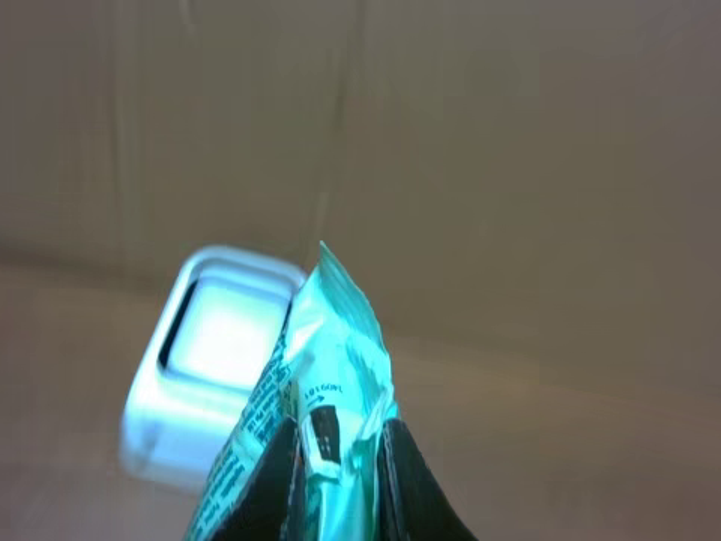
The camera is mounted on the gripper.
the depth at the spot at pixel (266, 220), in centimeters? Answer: 37
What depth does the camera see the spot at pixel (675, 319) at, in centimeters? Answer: 43
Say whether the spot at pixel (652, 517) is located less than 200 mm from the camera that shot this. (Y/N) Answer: N
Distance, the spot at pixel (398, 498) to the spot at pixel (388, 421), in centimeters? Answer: 3
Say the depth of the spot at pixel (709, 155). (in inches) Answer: 13
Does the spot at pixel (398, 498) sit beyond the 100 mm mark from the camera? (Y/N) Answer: N
